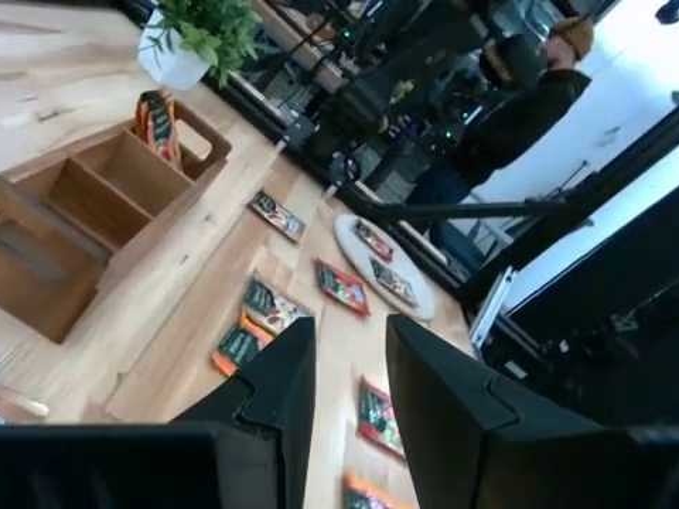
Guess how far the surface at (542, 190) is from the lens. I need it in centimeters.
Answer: Approx. 382.8 cm.
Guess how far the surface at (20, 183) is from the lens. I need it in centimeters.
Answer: Approx. 23.9 cm.
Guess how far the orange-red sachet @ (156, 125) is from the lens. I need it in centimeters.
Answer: Approx. 36.4 cm.
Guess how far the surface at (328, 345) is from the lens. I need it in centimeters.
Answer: Approx. 43.2 cm.
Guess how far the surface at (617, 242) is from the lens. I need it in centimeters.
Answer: Approx. 242.9 cm.
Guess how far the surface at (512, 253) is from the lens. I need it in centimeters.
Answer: Approx. 80.2 cm.
